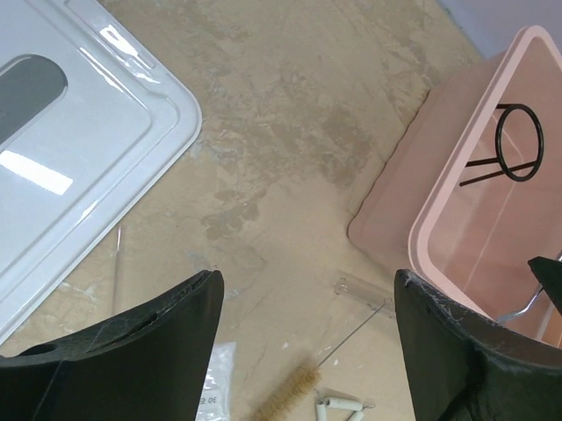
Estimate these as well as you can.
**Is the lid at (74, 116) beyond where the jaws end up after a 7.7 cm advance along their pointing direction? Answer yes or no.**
Yes.

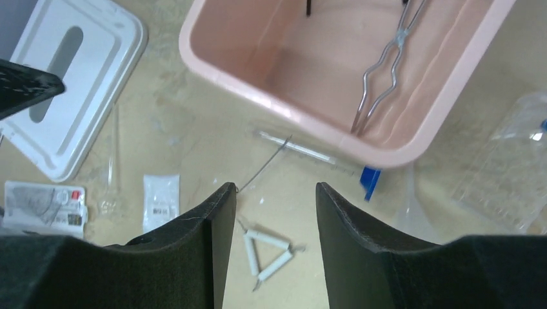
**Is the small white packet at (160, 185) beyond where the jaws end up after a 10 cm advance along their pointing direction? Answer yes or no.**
Yes.

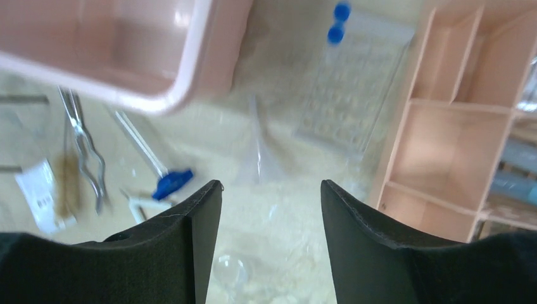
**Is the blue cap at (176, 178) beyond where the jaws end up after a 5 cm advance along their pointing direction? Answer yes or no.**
Yes.

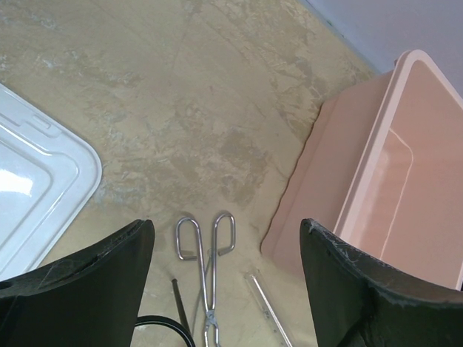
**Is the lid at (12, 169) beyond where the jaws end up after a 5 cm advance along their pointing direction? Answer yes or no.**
Yes.

